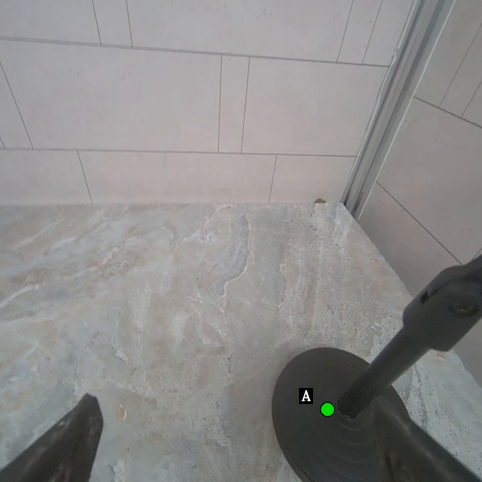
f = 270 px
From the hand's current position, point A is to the right.
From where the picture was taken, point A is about 9.0 inches away.
